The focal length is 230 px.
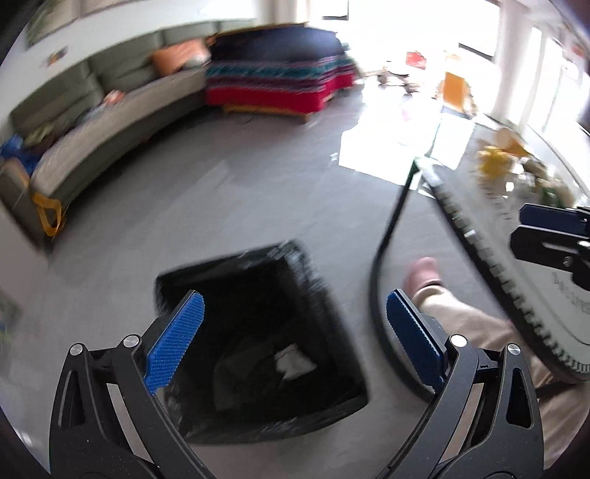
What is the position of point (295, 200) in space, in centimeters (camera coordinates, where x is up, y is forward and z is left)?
(13.5, 87.2, 0.3)

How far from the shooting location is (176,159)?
1124mm

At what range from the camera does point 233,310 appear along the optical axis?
43.2 centimetres

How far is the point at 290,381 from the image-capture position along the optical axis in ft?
1.394

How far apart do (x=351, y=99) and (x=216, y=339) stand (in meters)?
2.097

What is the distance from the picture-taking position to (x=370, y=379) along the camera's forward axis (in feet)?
1.501

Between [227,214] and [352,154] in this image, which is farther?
[352,154]

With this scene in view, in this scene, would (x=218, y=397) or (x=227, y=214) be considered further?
(x=227, y=214)

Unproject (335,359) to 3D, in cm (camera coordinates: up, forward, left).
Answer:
(-20.2, 32.9, -6.5)

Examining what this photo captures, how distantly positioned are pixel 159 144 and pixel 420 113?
2245mm

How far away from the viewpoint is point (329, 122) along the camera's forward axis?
1.375 meters

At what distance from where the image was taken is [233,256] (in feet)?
1.424

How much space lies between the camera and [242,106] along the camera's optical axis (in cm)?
141.4

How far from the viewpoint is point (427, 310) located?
44.7cm

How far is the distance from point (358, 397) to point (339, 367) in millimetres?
62

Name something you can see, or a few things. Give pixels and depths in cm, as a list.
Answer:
- black bag [263, 339]: 47.6 cm
- black table leg [387, 235]: 64.2 cm
- white crumpled scrap [292, 362]: 44.1 cm

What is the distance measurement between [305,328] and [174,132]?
5.421 ft

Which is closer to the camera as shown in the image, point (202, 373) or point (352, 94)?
point (202, 373)
